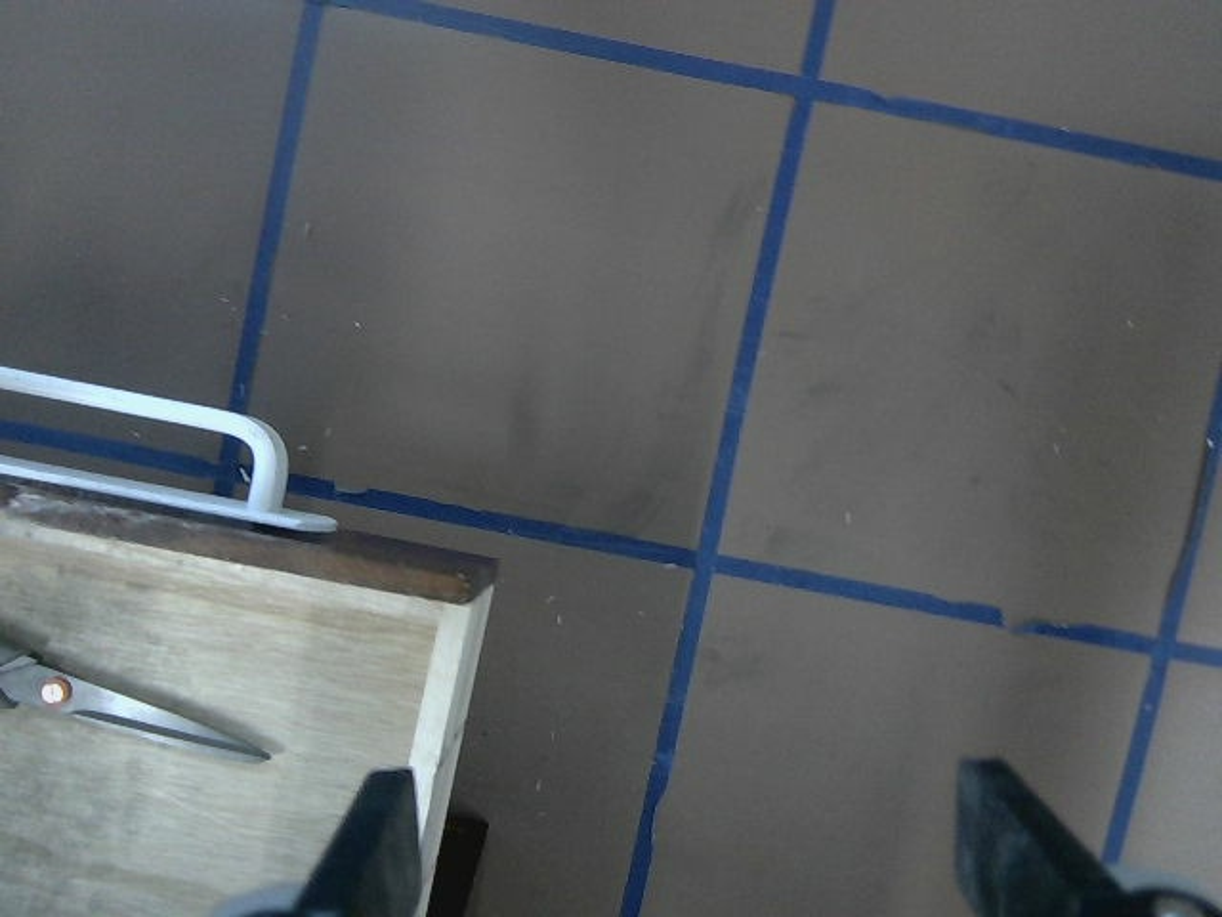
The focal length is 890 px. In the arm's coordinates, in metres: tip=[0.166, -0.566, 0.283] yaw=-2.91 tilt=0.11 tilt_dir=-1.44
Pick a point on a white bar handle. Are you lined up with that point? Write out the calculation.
White bar handle: at (270, 478)
Spot straight below the gripper: (639, 577)
Error right in the image: about -0.125 m
Error up in the image: about 0.054 m
Image right, in the arm's axes = (cos(yaw), sin(yaw)) = (cos(-2.91), sin(-2.91)) = (-0.973, -0.230)
Image up, in the arm's axes = (-sin(yaw), cos(yaw)) = (0.230, -0.973)
Move = error right * image right + error up * image up = -0.125 * (-0.973, -0.230) + 0.054 * (0.230, -0.973) = (0.134, -0.024) m
New position = tip + move = (0.166, -0.566) + (0.134, -0.024) = (0.300, -0.590) m
Length of the move = sqrt(0.134^2 + (-0.024)^2) = 0.136 m
Lined up (within 0.02 m)? 0.136 >= 0.02, so no
